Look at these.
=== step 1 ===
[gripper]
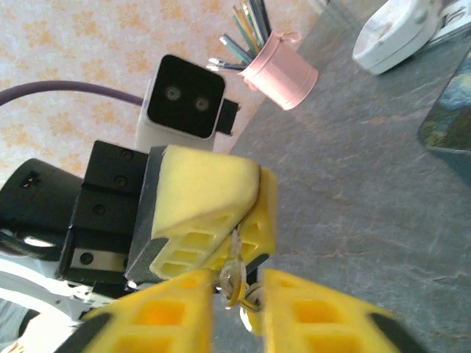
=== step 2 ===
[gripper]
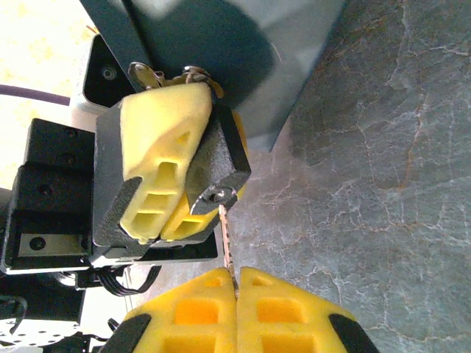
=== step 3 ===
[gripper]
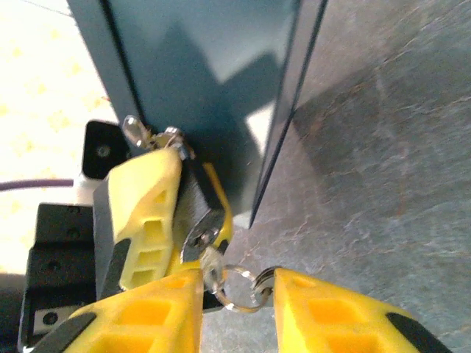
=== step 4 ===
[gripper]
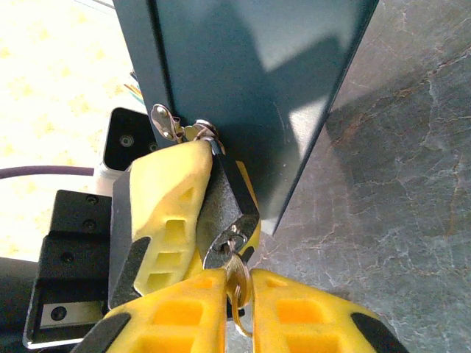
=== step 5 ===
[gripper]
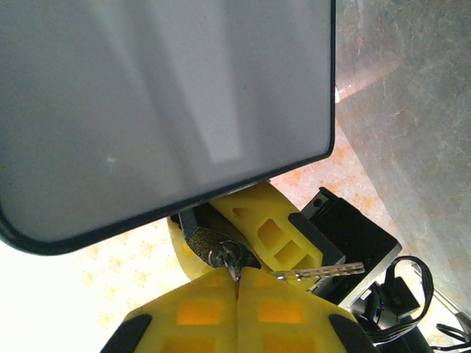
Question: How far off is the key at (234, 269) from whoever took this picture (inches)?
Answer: Close to 3.6 inches.

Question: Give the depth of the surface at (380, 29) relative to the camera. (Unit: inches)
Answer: 9.4 inches from the camera.

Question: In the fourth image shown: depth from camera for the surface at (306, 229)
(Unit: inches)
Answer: That's 9.3 inches.

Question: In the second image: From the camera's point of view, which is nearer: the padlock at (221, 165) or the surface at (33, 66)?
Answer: Pretty sure it's the padlock at (221, 165).

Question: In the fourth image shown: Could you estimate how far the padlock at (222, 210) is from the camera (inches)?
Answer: Close to 3.7 inches.

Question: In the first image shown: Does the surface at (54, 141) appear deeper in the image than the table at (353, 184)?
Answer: Yes.

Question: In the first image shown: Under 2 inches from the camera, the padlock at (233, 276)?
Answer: No.

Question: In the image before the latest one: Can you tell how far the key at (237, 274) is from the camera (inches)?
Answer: 3.6 inches or so.

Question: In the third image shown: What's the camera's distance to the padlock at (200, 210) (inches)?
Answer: 4.0 inches from the camera.

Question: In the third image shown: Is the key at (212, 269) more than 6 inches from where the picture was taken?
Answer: No.

